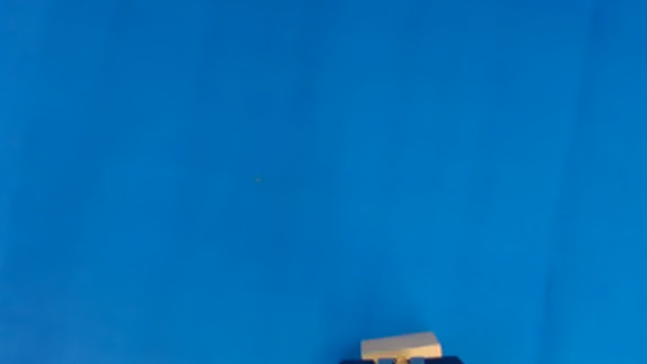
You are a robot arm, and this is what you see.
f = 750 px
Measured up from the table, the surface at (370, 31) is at 0.0 in.
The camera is 12.5 in above the table.
